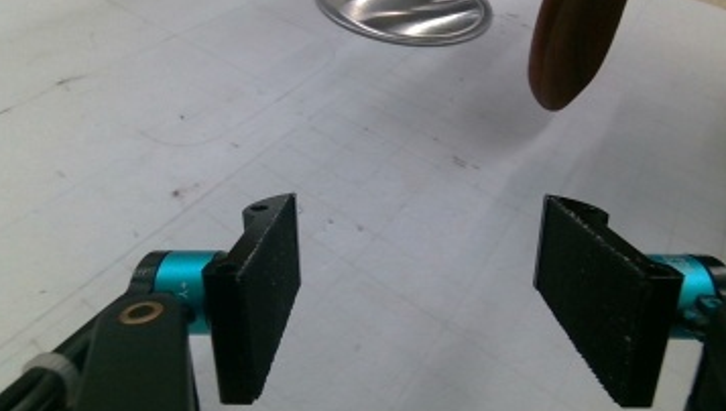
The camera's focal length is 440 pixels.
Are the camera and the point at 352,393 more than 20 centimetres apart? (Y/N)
N
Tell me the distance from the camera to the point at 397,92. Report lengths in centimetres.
around 28.3 centimetres
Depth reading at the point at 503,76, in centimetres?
around 30.8 centimetres
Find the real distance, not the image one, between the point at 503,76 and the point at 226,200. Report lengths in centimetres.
around 20.9 centimetres
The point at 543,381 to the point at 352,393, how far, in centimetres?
around 7.4 centimetres
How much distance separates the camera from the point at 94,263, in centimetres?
around 18.6 centimetres
